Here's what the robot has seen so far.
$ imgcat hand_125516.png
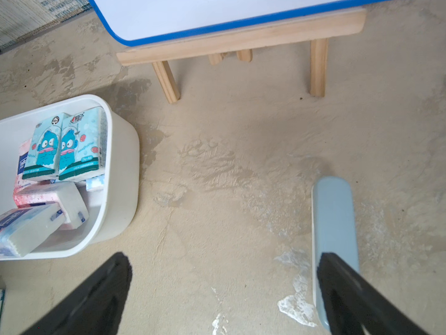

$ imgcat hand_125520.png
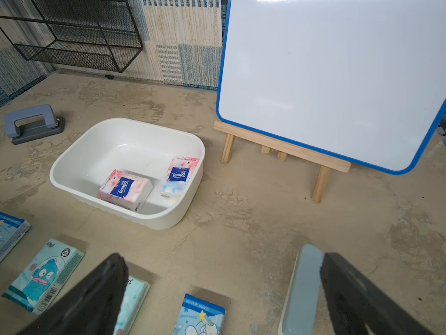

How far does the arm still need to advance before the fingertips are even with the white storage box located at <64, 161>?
About 257 millimetres along the axis.

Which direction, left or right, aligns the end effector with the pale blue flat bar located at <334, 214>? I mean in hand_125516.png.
My answer: right.

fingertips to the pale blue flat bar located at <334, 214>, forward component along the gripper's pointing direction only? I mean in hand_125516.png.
Around 65 millimetres to go.

